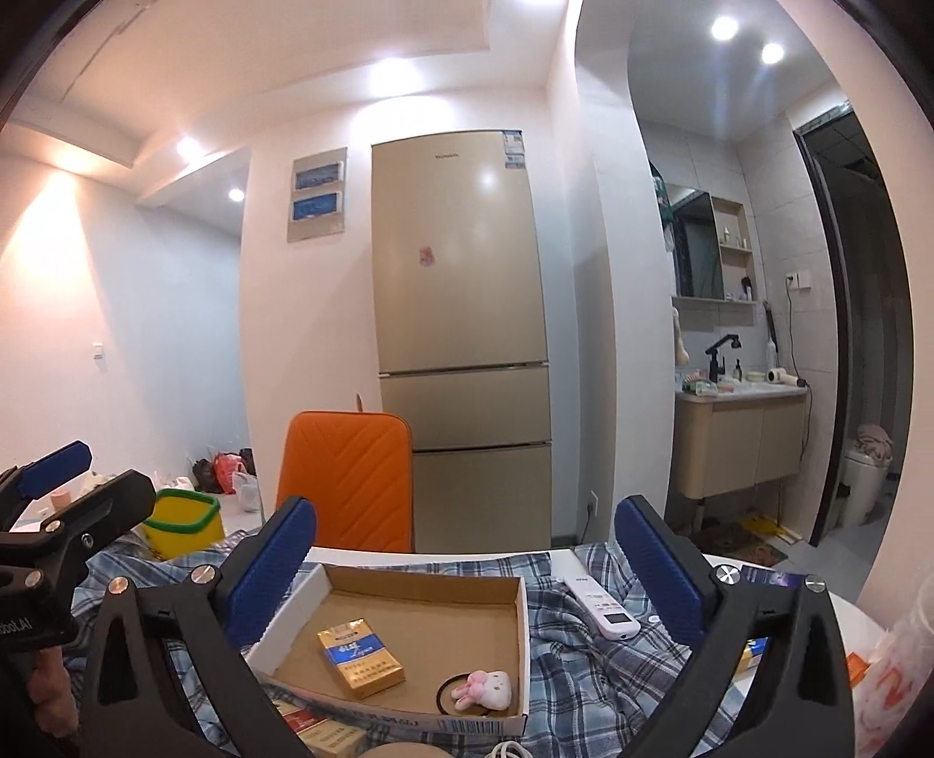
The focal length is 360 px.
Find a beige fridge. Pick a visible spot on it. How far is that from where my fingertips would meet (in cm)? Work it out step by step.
Where the fingertips would meet: at (469, 492), depth ~ 12.9 cm
Beige fridge: at (462, 346), depth ~ 106.5 cm
Forward = object depth - fingertip depth = 106.5 - 12.9 = 93.6 cm
Right of the fingertips ~ -1.5 cm
Down from the fingertips ~ -17.8 cm
Straight-line distance = sqrt(forward**2 + right**2 + down**2) = sqrt(93.6**2 + (-1.5)**2 + (-17.8)**2) = 95.3 cm
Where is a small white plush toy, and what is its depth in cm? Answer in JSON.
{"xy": [491, 690], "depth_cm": 21.1}
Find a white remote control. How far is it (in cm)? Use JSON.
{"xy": [611, 617], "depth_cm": 27.8}
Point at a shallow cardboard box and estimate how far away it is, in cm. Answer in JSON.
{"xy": [445, 627], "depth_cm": 32.1}
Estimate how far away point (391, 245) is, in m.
1.037
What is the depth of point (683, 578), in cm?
6.3
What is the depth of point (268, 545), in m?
0.076
